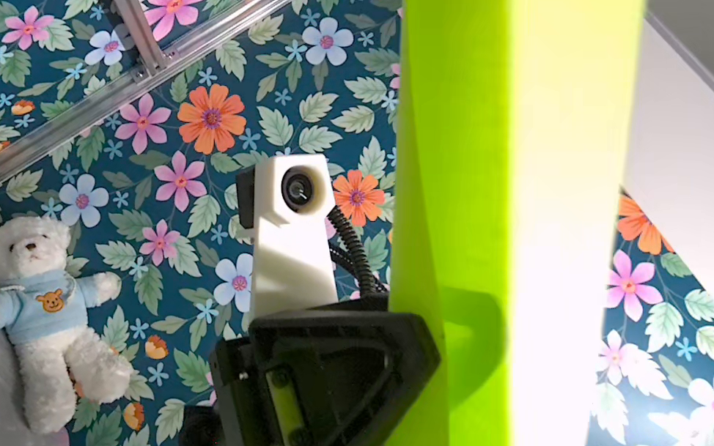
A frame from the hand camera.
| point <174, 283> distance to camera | 0.778 m |
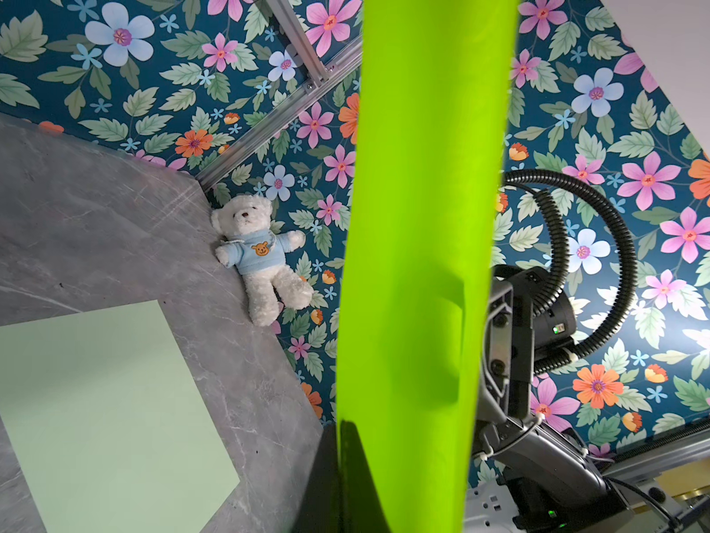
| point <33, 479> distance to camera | 0.266 m |
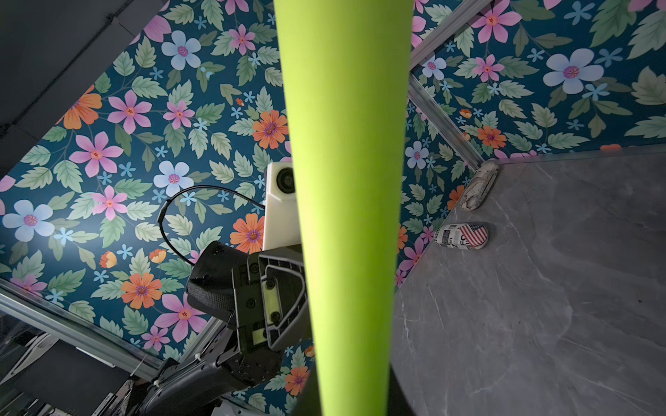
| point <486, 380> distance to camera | 0.411 m |
